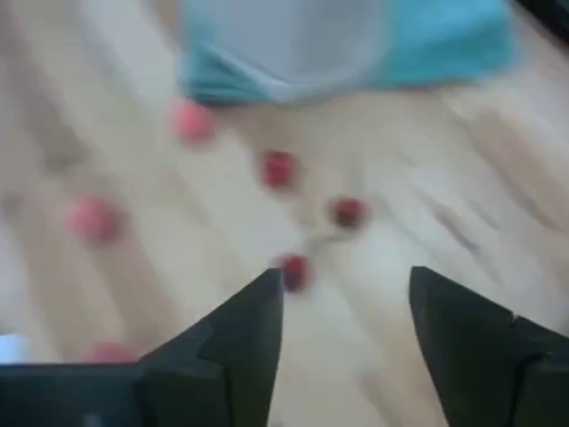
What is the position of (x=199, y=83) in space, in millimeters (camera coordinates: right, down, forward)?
(-59, -91, 275)

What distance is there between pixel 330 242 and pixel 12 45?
324 millimetres

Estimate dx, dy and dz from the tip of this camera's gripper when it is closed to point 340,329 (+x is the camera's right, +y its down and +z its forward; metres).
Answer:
(0.016, 0.051, 0.122)

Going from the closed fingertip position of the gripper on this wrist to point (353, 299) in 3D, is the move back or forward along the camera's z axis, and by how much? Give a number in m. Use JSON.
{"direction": "forward", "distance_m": 0.126}

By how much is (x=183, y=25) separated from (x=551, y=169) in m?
0.29

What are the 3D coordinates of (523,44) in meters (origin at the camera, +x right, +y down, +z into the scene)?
(0.168, -0.119, 0.258)

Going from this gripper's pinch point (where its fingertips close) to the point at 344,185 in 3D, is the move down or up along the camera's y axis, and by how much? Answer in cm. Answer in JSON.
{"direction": "up", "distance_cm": 3.8}

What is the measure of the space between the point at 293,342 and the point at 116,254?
0.14 meters

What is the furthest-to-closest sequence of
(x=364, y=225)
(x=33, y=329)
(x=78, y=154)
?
(x=78, y=154)
(x=33, y=329)
(x=364, y=225)

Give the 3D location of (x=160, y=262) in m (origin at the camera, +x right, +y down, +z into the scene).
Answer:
(-0.082, 0.033, 0.263)

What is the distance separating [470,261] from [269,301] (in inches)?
7.31

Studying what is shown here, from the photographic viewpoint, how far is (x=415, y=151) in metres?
0.25

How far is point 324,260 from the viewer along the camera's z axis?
0.24 meters

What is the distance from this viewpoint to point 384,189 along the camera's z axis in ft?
0.82

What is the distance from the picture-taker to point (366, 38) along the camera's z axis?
0.784ft

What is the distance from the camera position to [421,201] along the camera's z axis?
243 millimetres

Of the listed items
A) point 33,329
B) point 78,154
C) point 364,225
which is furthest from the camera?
point 78,154

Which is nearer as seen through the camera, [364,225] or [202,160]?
[364,225]

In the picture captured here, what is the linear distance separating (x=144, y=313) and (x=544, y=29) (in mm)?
339

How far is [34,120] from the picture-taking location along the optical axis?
0.32 meters

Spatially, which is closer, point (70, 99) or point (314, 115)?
point (314, 115)

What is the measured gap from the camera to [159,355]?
6.3 cm

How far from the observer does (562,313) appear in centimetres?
21.0

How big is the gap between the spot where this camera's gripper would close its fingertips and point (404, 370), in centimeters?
14.0

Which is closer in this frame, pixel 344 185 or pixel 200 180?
pixel 344 185

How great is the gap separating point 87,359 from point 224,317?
22.4 cm

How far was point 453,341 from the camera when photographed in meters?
0.08
